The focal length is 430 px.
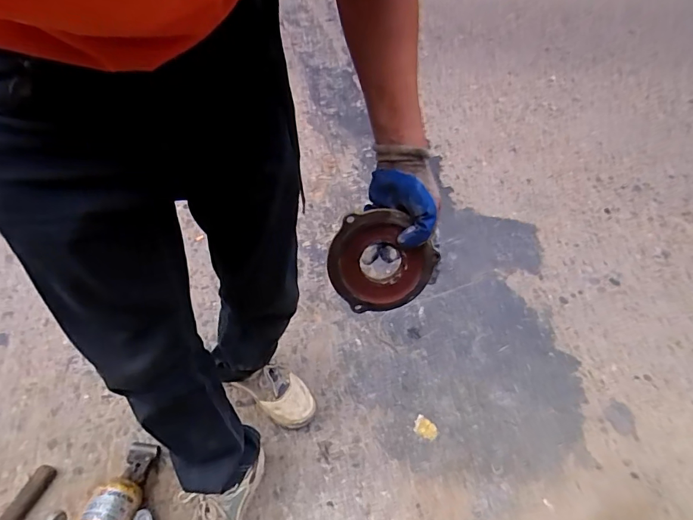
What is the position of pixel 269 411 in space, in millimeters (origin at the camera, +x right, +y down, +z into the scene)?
(-187, 375, 1076)

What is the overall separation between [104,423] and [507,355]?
1.075 m

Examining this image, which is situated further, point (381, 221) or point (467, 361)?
point (467, 361)

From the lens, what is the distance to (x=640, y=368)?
1298mm

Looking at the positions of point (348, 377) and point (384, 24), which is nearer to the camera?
point (384, 24)

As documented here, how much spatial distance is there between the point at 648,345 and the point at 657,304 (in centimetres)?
23.0

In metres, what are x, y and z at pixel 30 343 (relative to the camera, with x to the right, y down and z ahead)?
(-0.789, 0.211, 1.151)

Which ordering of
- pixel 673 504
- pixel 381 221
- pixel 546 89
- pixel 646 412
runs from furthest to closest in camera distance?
pixel 546 89
pixel 646 412
pixel 673 504
pixel 381 221

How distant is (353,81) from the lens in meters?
1.788

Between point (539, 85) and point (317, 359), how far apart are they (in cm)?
162.6

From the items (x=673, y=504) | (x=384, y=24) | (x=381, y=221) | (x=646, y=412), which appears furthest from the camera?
(x=646, y=412)

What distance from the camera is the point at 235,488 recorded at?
0.851 meters

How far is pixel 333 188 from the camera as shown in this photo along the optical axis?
160.8 centimetres

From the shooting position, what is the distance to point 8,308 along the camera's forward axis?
1205mm

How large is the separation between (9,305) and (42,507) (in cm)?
54.3

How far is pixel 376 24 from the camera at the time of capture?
0.446m

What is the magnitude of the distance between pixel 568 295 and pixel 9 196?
1532 mm

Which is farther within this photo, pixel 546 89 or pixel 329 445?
pixel 546 89

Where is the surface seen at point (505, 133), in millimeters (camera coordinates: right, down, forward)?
(692, -548, 1798)

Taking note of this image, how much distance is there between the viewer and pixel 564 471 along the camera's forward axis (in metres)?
1.028

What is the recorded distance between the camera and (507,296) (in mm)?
1418

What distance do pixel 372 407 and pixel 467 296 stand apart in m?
0.524

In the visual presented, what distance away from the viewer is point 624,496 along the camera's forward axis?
3.307 feet
